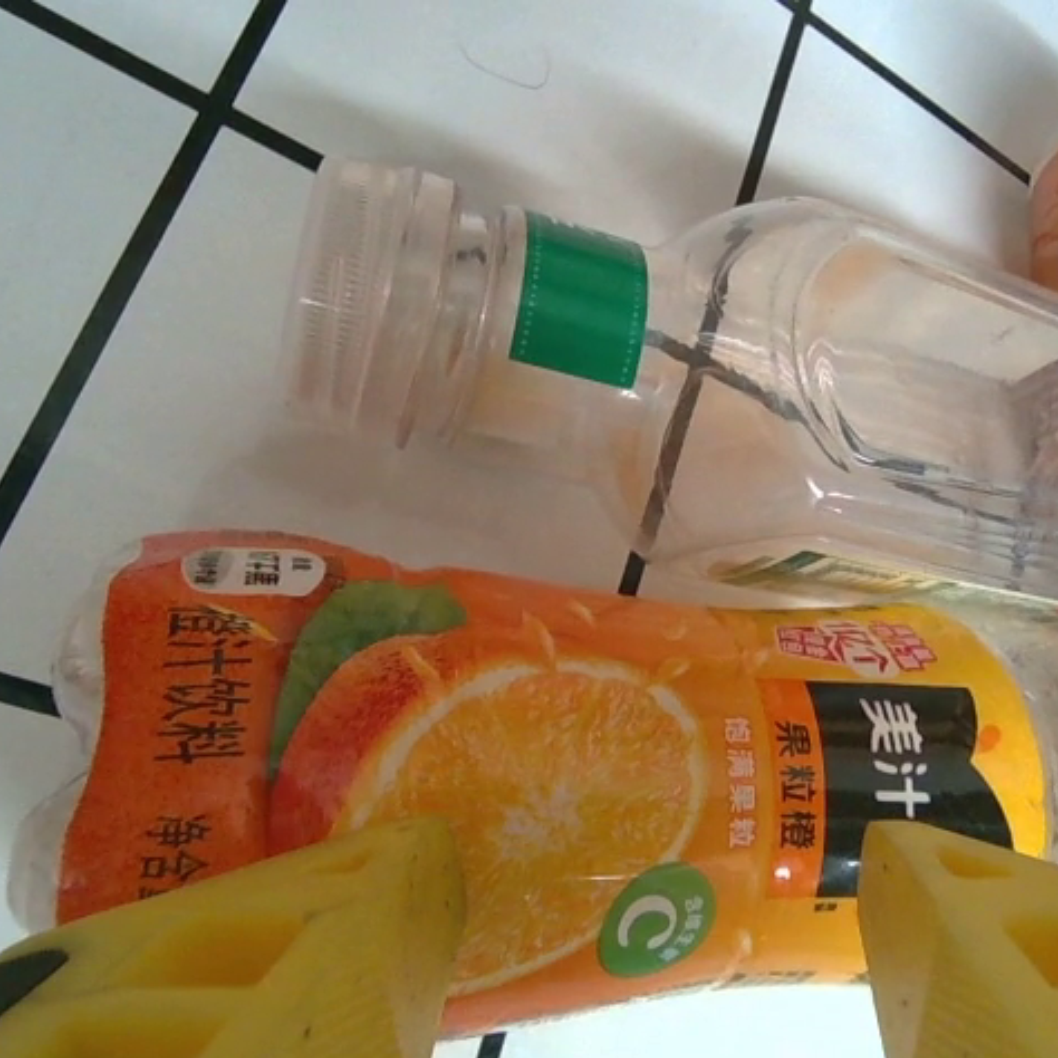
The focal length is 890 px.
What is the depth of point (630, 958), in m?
0.101
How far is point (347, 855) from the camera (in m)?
0.080
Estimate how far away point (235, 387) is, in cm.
14.6
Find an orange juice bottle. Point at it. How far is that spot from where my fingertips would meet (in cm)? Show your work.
Where the fingertips would meet: at (654, 862), depth ≈ 9.4 cm
Orange juice bottle: at (657, 780), depth ≈ 10.3 cm
Forward = object depth − fingertip depth = 10.3 − 9.4 = 0.9 cm
Right of the fingertips ≈ 0.1 cm
Down from the fingertips ≈ -0.6 cm
Straight-line distance = √(forward² + right² + down²) = √(0.9² + 0.1² + (-0.6)²) = 1.1 cm
